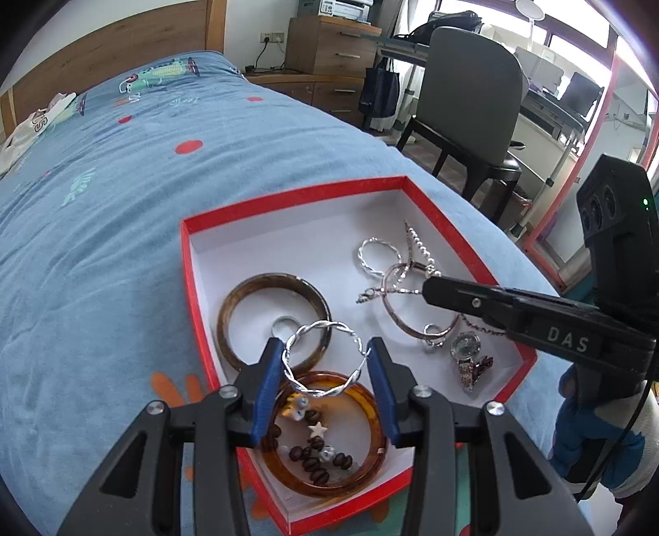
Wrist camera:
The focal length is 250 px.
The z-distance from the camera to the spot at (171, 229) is 19.7cm.
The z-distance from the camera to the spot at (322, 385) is 13.6cm.
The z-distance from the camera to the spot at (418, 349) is 16.7cm.
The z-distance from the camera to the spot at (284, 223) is 20.5cm.
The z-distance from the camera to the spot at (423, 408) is 7.0cm.
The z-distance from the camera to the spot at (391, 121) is 150.7cm.
